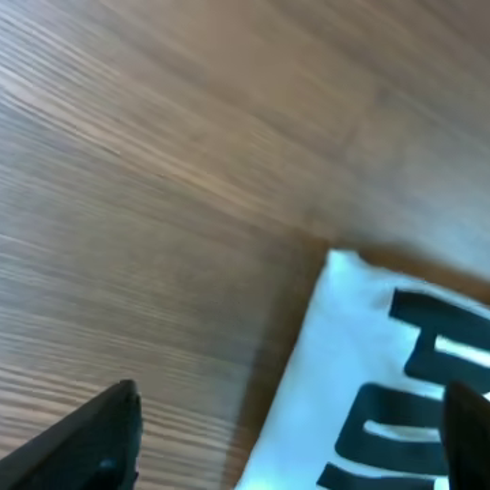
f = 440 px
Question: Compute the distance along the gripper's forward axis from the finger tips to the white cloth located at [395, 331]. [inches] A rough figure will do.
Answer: 5 inches.

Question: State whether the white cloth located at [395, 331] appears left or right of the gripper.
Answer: Right.

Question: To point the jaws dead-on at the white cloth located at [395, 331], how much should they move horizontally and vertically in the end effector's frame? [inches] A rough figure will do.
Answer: Right 2 inches, down 3 inches.

